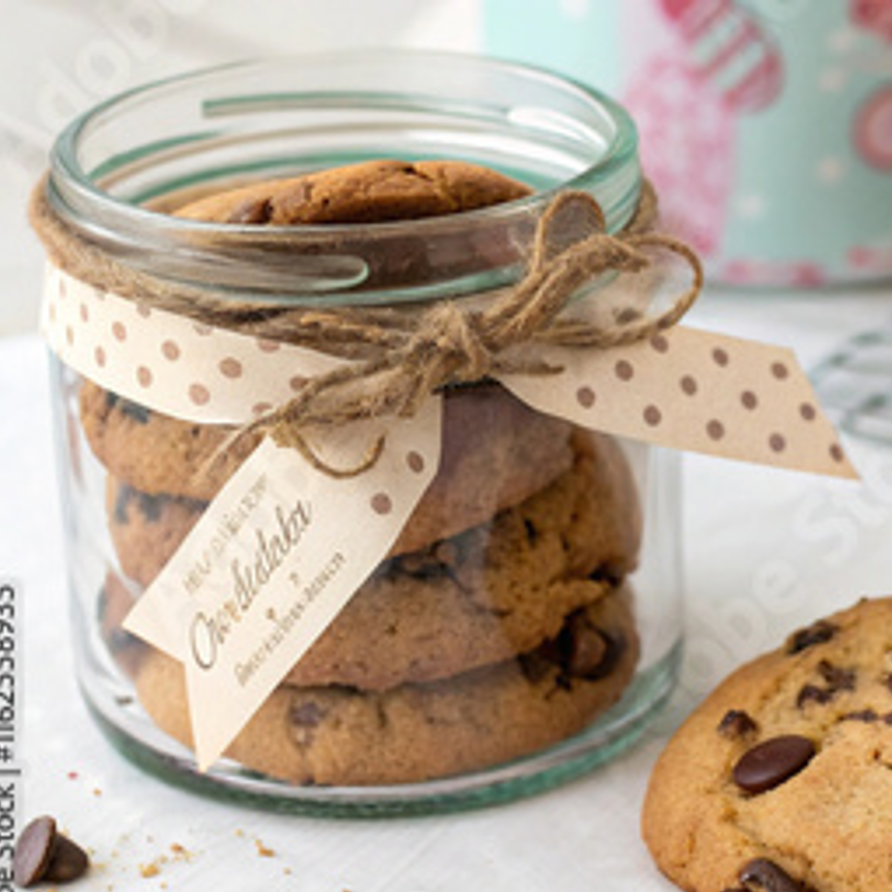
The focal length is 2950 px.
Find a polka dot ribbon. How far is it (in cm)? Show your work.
Pixel: (589, 383)
Opposite edges: (50, 341), (827, 418)
Apparent size = √((827 - 50)² + (418 - 341)²) = 781 px
Real size ≈ 11.2 cm
Depth = focal length × real size / apparent size = 2950 × 11.2 / 781 = 42.3 cm
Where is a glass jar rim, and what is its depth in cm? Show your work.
Pixel: (316, 246)
Opposite edges: (57, 204), (631, 141)
Apparent size = √((631 - 57)² + (204 - 141)²) = 577 px
Real size ≈ 7.9 cm
Depth = focal length × real size / apparent size = 2950 × 7.9 / 577 = 40.4 cm
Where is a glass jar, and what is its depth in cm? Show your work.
Pixel: (519, 466)
Opposite edges: (281, 61), (463, 802)
Apparent size = √((463 - 281)² + (802 - 61)²) = 763 px
Real size ≈ 11.1 cm
Depth = focal length × real size / apparent size = 2950 × 11.1 / 763 = 42.9 cm
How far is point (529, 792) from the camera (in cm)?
44.1
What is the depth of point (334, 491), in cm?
41.0
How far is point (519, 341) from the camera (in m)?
0.410
